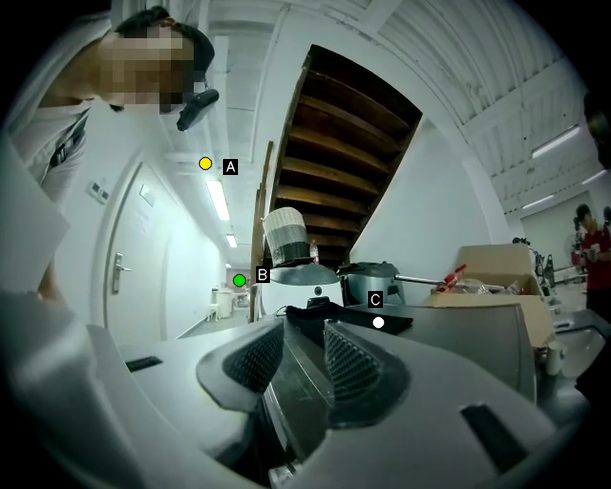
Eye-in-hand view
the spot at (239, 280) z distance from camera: 421.0 centimeters
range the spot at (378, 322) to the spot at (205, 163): 213.9 centimeters
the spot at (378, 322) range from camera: 33.4 centimeters
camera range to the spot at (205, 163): 138.8 centimeters
